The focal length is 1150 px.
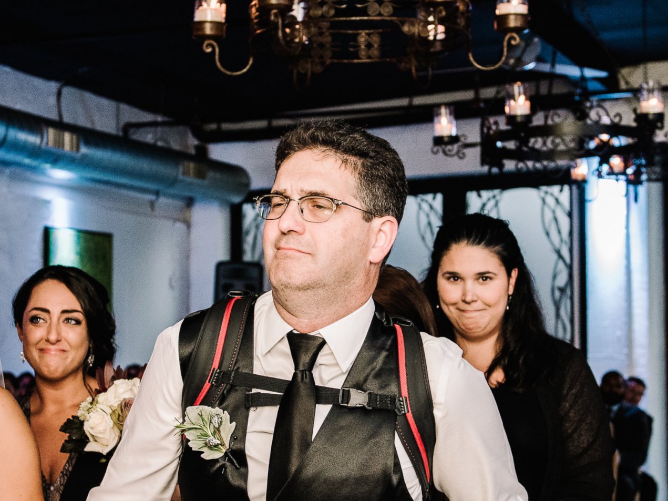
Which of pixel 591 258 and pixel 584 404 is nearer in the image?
pixel 584 404

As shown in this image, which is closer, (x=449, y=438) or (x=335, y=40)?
(x=449, y=438)

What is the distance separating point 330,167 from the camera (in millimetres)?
2076

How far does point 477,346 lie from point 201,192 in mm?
9133

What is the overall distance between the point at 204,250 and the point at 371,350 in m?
11.3

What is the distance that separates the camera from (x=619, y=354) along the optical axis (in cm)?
1095

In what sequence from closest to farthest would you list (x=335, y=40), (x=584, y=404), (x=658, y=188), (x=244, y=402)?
(x=244, y=402), (x=584, y=404), (x=335, y=40), (x=658, y=188)

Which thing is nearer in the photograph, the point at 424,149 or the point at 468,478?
the point at 468,478

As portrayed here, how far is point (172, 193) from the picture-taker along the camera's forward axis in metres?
11.8

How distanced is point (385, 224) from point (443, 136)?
531 cm

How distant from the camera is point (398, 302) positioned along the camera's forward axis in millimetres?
3028

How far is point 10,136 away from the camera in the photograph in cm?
894

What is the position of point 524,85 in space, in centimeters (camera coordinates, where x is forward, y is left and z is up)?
(681, -110, 96)

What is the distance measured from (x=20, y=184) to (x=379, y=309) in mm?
8737

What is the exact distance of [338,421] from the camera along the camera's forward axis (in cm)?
199

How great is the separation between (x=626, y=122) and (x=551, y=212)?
1195 mm

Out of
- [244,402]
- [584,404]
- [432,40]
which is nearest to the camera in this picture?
[244,402]

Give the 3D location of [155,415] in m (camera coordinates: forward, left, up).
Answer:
(2.11, 0.33, -0.30)

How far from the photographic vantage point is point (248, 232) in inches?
526

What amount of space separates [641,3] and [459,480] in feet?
25.2

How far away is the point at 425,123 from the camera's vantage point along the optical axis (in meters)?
11.9

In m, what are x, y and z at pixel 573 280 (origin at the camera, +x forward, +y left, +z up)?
(11.28, -2.29, -0.29)

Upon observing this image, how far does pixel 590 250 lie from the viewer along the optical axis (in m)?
11.2
